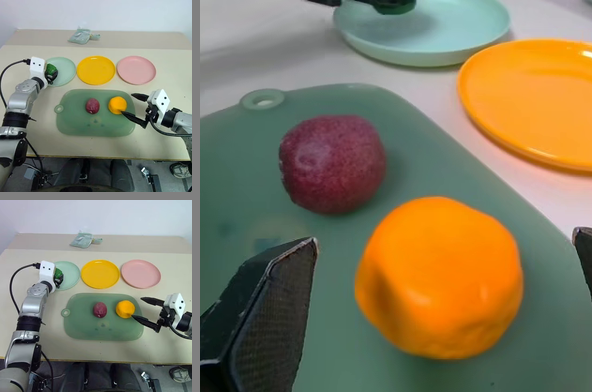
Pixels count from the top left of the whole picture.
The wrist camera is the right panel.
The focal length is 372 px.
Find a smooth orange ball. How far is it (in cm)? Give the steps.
Pixel: (439, 276)
Edge pixels: (365, 245), (515, 315)
Apparent span = sqrt((515 - 365)**2 + (315 - 245)**2) = 166 px
Physical span ~ 6.8 cm
Depth = focal length * physical span / apparent span = 372 * 6.8 / 166 = 15.2 cm
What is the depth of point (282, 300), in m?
0.07
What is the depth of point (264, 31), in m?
0.42
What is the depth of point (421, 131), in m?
0.30
